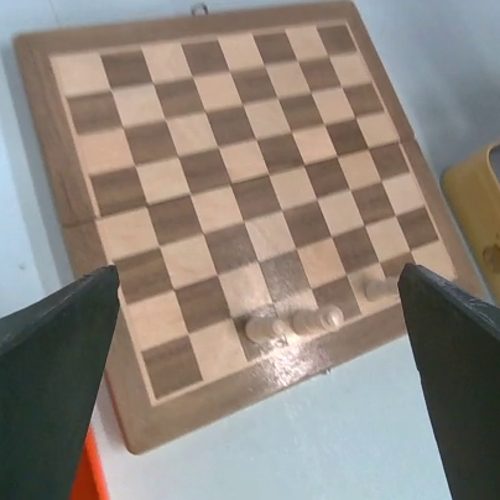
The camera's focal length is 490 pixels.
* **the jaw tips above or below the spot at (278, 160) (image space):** below
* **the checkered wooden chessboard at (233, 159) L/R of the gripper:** left
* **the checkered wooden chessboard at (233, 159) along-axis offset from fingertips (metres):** 0.169
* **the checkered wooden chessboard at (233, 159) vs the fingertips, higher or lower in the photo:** higher
